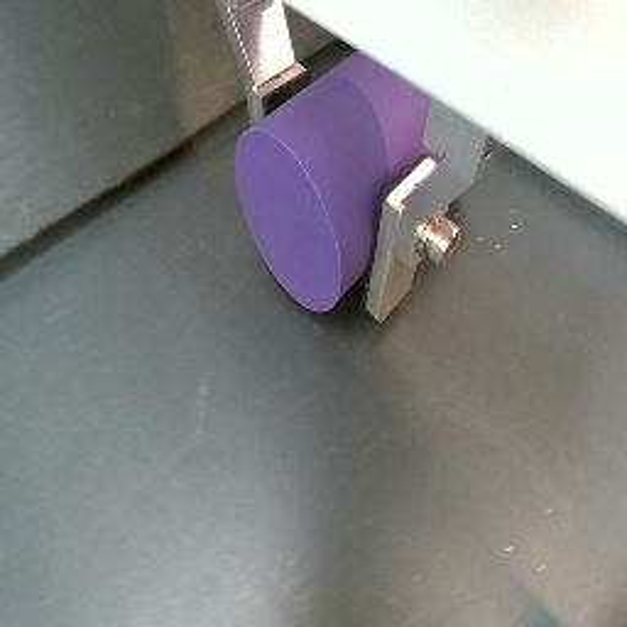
Q: Which object, the spot at pixel (297, 319) or the spot at pixel (180, 60), has more distance to the camera? Reply in plain English.
A: The spot at pixel (180, 60), it's more distant.
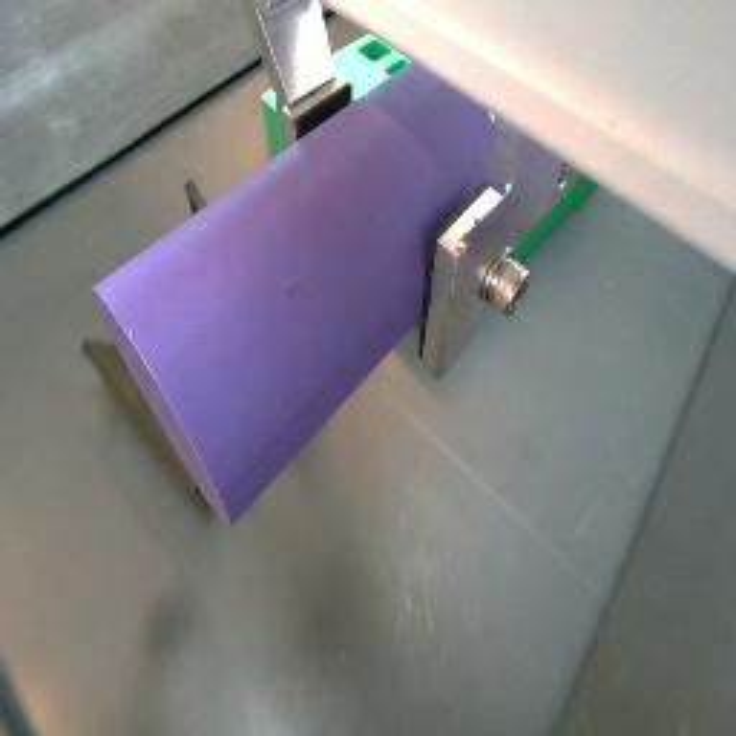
Q: Which object, the spot at pixel (283, 415) or the spot at pixel (398, 346), has more distance to the camera? Reply in plain English.
A: The spot at pixel (398, 346), it's more distant.
